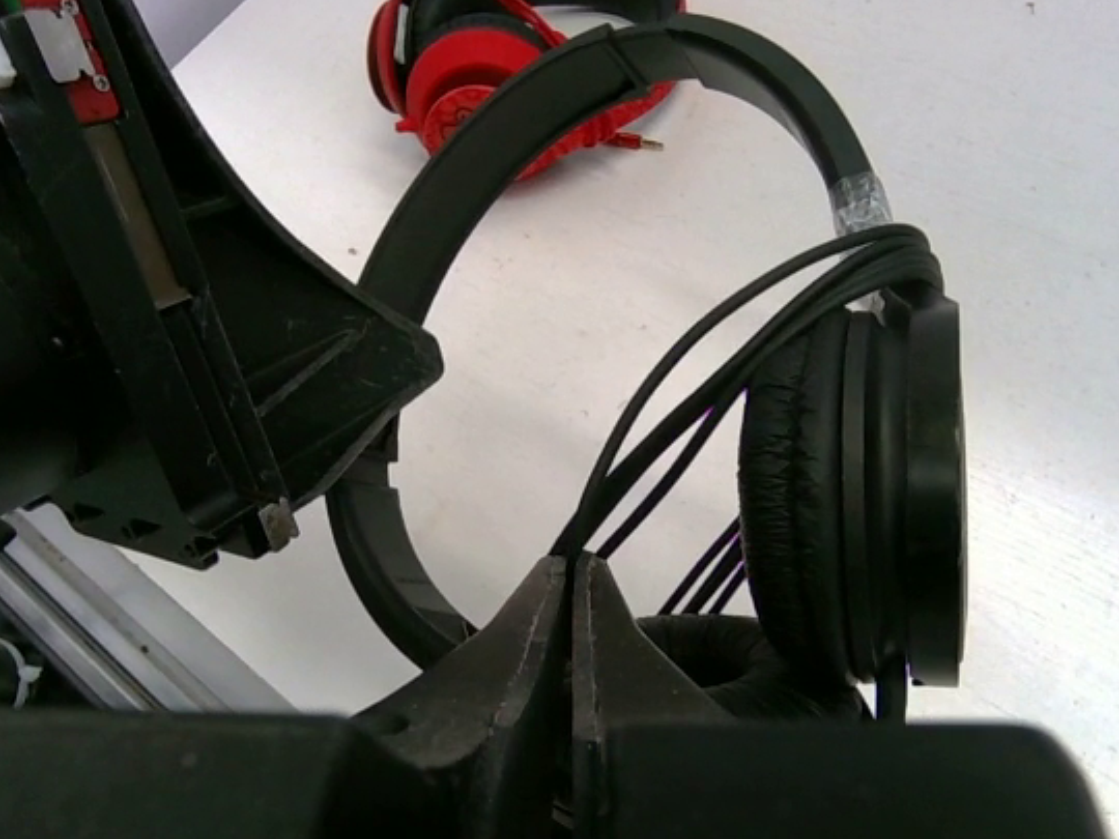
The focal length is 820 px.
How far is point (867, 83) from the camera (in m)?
0.452
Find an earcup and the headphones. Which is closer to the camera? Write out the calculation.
Earcup: pixel (792, 521), depth ≈ 15.3 cm
Headphones: pixel (446, 38), depth ≈ 40.3 cm
Compare the depths: 15.3 < 40.3
Answer: earcup
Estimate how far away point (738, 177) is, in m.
0.442
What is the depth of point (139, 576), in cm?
42.1
